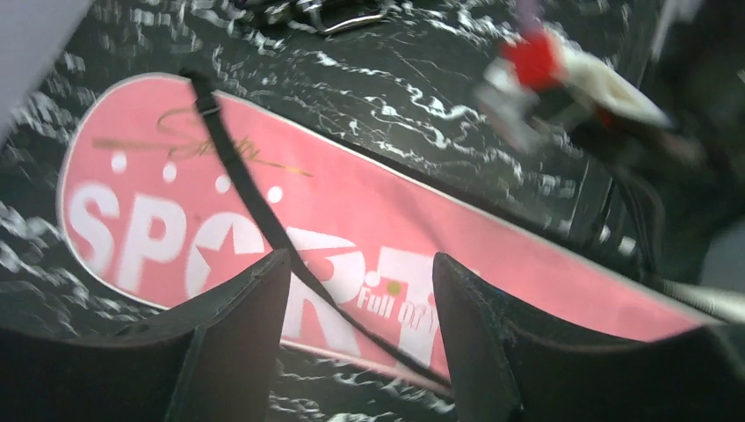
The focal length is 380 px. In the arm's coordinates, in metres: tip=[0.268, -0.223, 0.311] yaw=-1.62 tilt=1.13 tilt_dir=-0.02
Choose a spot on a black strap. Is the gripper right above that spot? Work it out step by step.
Black strap: at (256, 198)
Spot straight below the gripper: (377, 294)
Offset right in the picture ≈ -0.141 m
Offset up in the picture ≈ 0.107 m
Picture right, in the arm's axes = (cos(yaw), sin(yaw)) = (cos(-1.62), sin(-1.62)) = (-0.049, -0.999)
Picture up, in the arm's axes = (-sin(yaw), cos(yaw)) = (0.999, -0.049)
Move = offset right · picture right + offset up · picture up = -0.141 · (-0.049, -0.999) + 0.107 · (0.999, -0.049) = (0.114, 0.136) m
Target = tip + move = (0.268, -0.223) + (0.114, 0.136) = (0.382, -0.087) m
Length of the move = √(0.114² + 0.136²) = 0.177 m
Lined up (within 0.02 m)? 0.177 ≥ 0.02, so no
